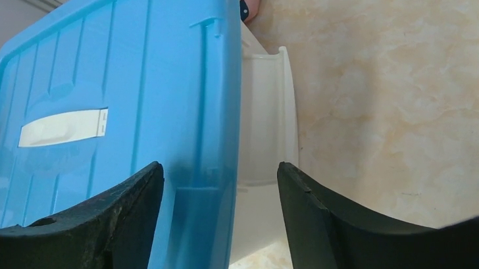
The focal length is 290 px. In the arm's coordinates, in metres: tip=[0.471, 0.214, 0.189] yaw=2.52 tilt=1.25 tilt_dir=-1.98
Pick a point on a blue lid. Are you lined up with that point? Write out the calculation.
Blue lid: pixel (131, 53)
Going straight down, the gripper lands at: (222, 167)
Gap right in the image ≈ -0.062 m
Gap up in the image ≈ 0.080 m
Image right, in the arm's axes = (cos(yaw), sin(yaw)) = (cos(2.52), sin(2.52)) = (-0.813, 0.582)
Image up, in the arm's axes = (-sin(yaw), cos(yaw)) = (-0.582, -0.813)
Move = gap right × image right + gap up × image up = -0.062 × (-0.813, 0.582) + 0.080 × (-0.582, -0.813) = (0.004, -0.101) m
New position = tip + move = (0.471, 0.214) + (0.004, -0.101) = (0.475, 0.113) m
Distance to move = √(0.004² + (-0.101)²) = 0.101 m
Lined up (within 0.02 m)? 0.101 ≥ 0.02, so no
